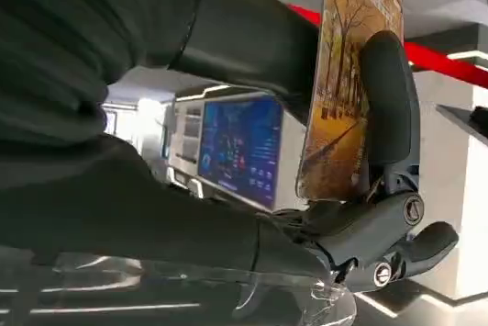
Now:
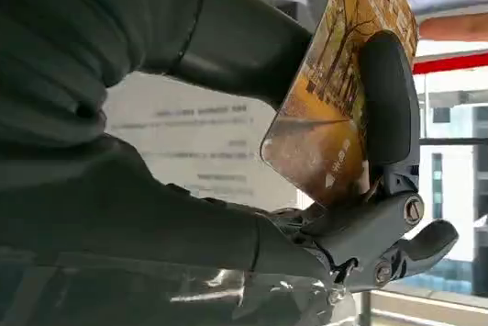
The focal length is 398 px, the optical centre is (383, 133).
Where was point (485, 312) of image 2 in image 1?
out of view
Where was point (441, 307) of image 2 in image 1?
out of view
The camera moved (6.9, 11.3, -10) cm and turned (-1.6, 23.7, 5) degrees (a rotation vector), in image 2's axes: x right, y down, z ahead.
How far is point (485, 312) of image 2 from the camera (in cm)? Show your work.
Match in image 1: out of view, so can't triangulate
Depth: about 382.6 cm
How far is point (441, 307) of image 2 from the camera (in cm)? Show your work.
Match in image 1: out of view, so can't triangulate
Depth: about 406.1 cm
